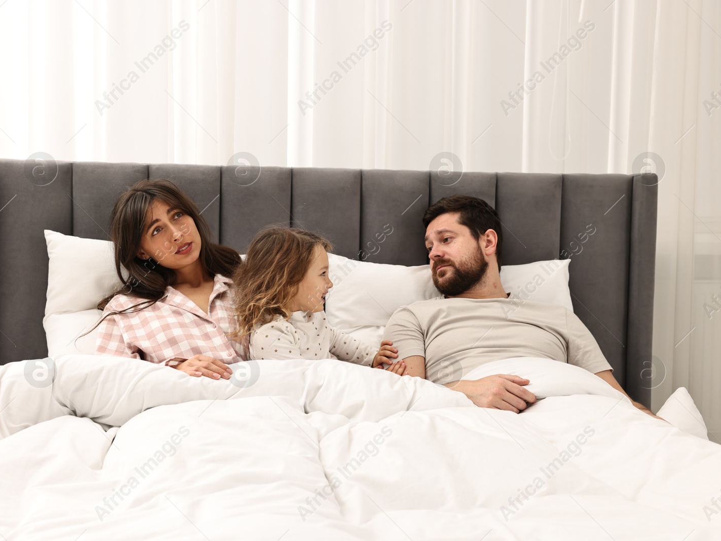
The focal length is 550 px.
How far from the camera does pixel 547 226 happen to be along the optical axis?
6.01ft

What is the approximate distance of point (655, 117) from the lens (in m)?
2.11

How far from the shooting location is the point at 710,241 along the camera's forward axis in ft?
7.12

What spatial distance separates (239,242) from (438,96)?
91cm

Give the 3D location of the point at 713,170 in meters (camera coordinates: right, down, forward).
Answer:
(1.35, -0.38, 2.16)

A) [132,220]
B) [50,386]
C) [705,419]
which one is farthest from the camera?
[705,419]

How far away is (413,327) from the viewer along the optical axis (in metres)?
1.53

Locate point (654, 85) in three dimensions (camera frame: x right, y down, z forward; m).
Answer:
(1.09, -0.69, 2.09)

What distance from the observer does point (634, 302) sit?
6.06ft

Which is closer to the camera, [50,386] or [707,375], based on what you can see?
[50,386]

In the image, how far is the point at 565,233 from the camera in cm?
187

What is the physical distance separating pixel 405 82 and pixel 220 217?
837 mm

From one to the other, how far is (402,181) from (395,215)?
4.5 inches

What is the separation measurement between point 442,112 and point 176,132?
3.13 ft

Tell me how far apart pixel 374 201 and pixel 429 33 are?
2.28 ft

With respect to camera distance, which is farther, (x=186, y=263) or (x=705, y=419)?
(x=705, y=419)

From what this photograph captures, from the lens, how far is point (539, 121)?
2.09m

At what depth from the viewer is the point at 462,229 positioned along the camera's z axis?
5.47 ft

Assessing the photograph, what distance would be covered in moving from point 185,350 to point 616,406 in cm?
95

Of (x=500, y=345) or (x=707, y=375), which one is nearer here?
(x=500, y=345)

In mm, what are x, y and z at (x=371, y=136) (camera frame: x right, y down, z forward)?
(38, -483, 1990)

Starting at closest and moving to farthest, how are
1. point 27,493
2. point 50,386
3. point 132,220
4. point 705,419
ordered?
point 27,493 → point 50,386 → point 132,220 → point 705,419

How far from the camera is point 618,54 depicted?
2.10 meters
